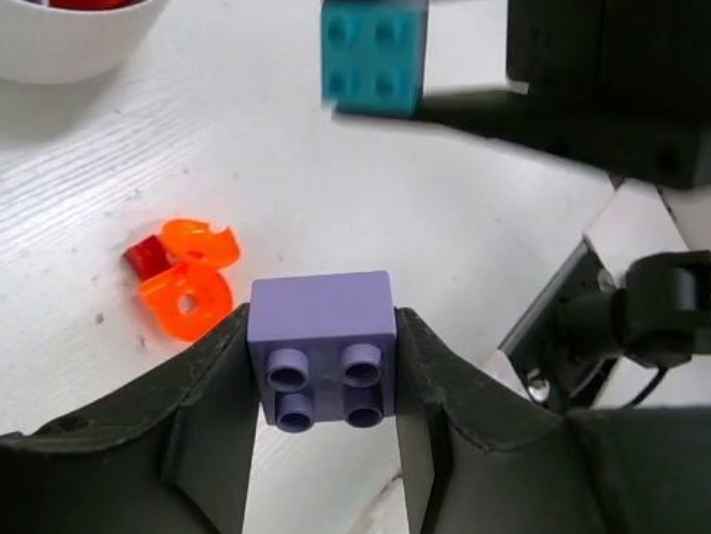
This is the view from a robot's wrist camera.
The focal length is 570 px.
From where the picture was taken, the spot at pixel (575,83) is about 7.8 inches away.
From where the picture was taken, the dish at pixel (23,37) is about 9.8 inches away.
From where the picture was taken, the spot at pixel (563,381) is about 21.4 inches away.
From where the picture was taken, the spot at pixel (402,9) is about 6.9 inches away.
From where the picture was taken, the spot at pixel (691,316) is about 16.8 inches away.
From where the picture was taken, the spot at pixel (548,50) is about 8.2 inches away.
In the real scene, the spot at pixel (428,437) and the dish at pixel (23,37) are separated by 10.5 inches, point to point.
